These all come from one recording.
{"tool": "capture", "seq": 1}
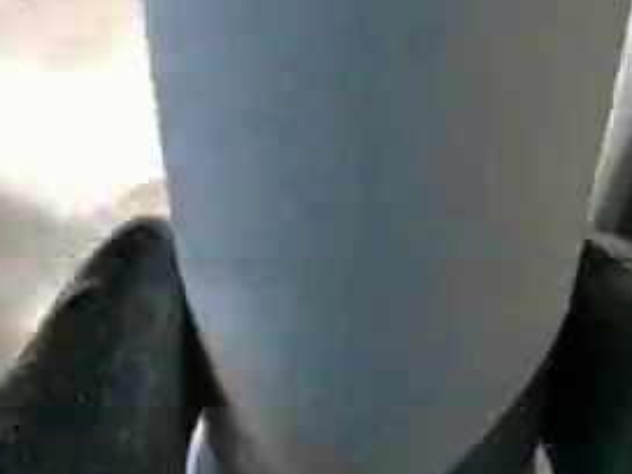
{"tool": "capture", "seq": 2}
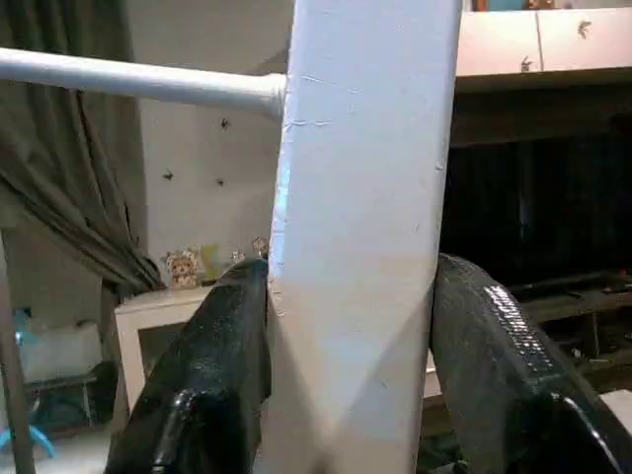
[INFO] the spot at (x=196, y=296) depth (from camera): 118cm.
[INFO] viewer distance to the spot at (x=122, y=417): 134cm.
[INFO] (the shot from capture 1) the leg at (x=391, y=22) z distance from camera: 7cm.
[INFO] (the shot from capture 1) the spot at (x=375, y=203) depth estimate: 8cm.
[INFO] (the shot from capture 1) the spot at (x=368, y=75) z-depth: 7cm.
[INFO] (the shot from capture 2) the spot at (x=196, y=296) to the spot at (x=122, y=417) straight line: 56cm.
